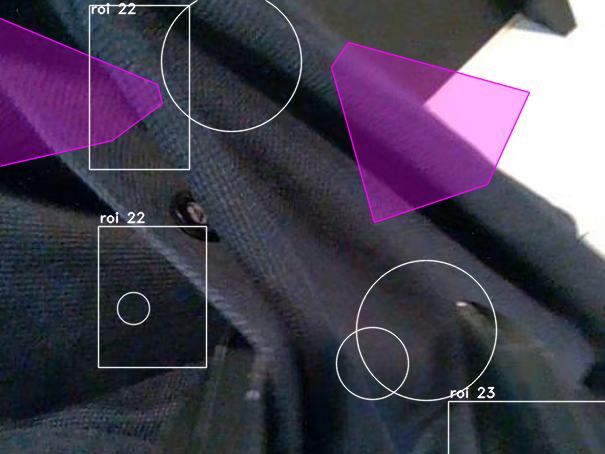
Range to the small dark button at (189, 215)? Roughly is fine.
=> 87 mm.
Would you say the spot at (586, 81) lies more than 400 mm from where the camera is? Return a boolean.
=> True
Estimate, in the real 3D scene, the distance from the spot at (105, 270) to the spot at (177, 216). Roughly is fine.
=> 14 mm.
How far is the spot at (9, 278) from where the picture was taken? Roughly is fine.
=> 85 mm.
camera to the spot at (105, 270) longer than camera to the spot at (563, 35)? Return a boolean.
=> False
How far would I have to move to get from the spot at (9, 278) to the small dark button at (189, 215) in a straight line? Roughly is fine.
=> 30 mm.
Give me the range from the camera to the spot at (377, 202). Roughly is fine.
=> 110 mm.
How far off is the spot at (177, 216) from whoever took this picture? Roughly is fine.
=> 88 mm.
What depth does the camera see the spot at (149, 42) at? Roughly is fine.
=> 81 mm.
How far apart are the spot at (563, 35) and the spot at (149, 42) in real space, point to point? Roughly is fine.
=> 1014 mm.
